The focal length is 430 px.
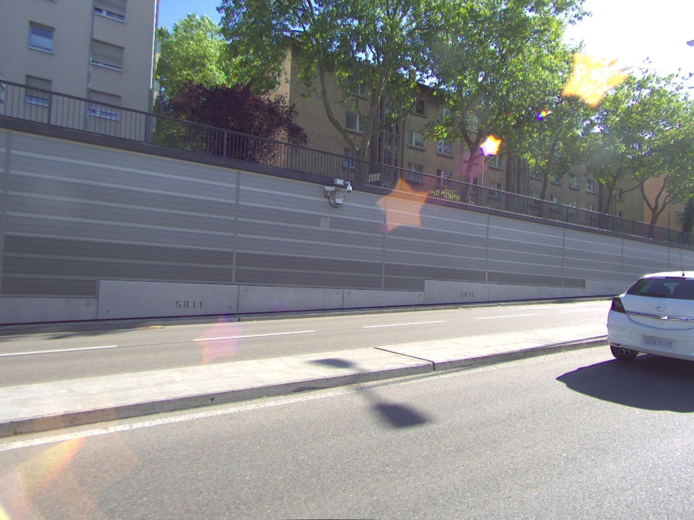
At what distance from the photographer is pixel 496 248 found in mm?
20591

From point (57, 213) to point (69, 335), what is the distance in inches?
142

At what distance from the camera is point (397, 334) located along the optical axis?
9.31m

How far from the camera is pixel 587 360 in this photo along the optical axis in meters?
6.71

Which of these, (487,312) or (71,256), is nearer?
(71,256)

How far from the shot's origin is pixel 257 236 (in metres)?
14.1

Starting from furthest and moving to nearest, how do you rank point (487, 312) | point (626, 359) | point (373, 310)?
point (373, 310), point (487, 312), point (626, 359)

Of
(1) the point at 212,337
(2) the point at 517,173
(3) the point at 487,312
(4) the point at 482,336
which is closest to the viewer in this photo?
(4) the point at 482,336

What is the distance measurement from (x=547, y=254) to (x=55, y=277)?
21728 mm

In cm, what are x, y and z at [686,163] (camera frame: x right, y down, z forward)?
(2967, -814, 3847)

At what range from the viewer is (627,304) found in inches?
234

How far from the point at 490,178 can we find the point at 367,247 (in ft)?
95.1

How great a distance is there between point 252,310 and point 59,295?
5398 mm

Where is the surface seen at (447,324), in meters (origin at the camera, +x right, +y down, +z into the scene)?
(2.58, 1.61, 11.07)

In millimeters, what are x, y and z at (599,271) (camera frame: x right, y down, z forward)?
(14733, 620, 25509)

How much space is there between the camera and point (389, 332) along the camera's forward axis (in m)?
9.61

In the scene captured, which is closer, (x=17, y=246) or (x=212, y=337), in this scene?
(x=212, y=337)

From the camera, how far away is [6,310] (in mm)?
10485

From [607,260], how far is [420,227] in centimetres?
1481

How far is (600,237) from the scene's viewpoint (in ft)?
83.9

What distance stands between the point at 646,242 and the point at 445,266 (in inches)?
713

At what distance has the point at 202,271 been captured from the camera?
13.2m

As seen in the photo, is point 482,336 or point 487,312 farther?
point 487,312
